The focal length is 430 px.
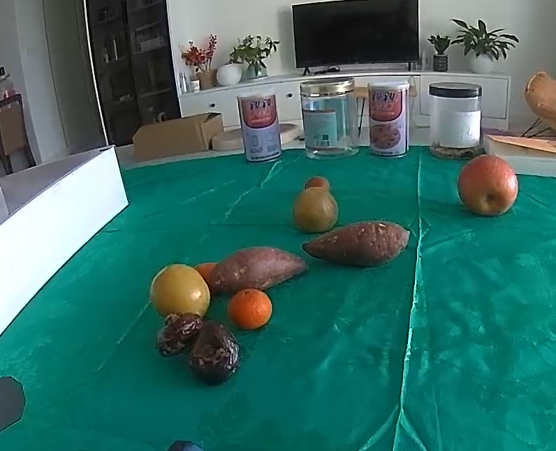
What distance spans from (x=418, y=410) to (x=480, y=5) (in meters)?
3.039

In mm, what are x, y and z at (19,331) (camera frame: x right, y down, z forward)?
(-293, 94, 406)

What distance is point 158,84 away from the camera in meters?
3.270

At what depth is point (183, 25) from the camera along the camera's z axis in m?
3.038

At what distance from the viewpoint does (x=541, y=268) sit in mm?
342

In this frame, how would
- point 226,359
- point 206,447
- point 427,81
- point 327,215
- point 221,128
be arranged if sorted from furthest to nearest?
1. point 221,128
2. point 427,81
3. point 327,215
4. point 226,359
5. point 206,447

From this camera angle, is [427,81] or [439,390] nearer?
[439,390]

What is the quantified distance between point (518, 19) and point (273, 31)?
1.702m

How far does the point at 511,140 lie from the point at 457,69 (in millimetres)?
2388

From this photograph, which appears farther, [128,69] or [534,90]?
[128,69]

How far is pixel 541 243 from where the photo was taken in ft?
1.246

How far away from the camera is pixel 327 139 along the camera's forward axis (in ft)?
2.257

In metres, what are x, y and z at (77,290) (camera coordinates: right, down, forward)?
(-0.233, 0.061, 0.455)

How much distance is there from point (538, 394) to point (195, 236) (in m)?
0.403

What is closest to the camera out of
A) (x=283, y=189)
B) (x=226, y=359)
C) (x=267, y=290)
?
(x=226, y=359)

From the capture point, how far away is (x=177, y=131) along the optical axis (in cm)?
298.1

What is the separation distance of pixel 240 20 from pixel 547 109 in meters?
2.223

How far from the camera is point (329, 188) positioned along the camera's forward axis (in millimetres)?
540

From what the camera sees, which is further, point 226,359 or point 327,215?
point 327,215

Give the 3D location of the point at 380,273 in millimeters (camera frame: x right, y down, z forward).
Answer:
(91, 42, 375)

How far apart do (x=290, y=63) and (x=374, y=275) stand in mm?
2943

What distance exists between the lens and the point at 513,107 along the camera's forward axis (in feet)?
8.425

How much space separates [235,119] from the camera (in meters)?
3.150
